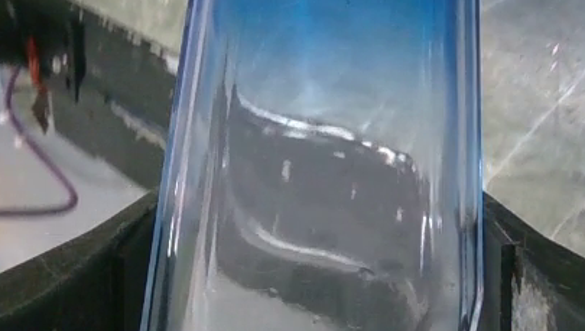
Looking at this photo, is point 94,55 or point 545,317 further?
point 94,55

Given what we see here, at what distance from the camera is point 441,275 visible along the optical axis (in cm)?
11.0

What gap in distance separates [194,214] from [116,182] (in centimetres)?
42.2

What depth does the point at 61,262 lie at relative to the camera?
0.097 m

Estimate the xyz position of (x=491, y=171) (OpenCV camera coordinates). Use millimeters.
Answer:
(90, 3, 277)

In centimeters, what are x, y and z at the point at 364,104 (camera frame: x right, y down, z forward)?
(1.4, -1.1, 11.6)

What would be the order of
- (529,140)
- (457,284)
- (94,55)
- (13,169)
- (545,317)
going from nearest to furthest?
(545,317), (457,284), (529,140), (94,55), (13,169)

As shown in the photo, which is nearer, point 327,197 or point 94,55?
point 327,197

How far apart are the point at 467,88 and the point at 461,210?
0.023 metres

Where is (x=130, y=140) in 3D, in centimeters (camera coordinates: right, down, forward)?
(-11.9, -1.9, 47.7)

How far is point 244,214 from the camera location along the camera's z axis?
0.114 metres

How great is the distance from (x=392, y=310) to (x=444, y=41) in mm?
51

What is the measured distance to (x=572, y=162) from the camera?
9.80 inches

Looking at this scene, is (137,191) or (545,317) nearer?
(545,317)

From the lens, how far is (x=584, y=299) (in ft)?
0.240

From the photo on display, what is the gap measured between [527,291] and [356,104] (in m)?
0.048

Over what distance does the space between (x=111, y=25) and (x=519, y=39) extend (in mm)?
310

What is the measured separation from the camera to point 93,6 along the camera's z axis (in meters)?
0.468

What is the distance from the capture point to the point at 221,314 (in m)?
0.111

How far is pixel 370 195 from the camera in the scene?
11.3cm

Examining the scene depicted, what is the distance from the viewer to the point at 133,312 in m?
0.108

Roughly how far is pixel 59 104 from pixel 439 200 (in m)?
0.486

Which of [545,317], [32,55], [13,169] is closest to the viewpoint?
[545,317]
